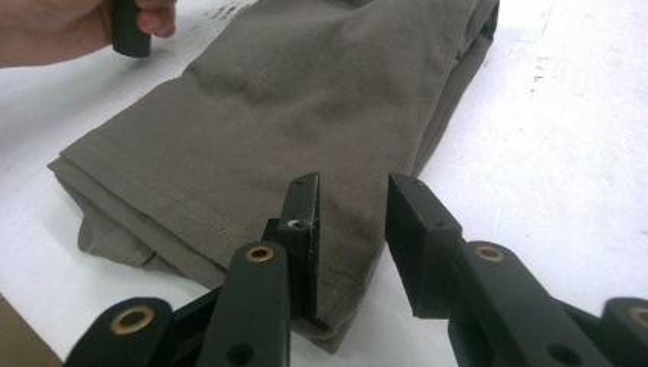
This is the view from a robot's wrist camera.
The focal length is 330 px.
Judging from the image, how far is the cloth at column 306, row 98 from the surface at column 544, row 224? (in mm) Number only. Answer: 117
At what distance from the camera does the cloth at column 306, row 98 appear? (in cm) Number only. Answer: 16.8
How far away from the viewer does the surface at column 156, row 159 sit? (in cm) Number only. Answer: 16.6
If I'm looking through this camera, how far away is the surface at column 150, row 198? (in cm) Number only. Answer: 14.7
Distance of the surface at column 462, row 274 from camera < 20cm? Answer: Yes.
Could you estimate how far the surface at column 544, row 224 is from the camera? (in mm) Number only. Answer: 126
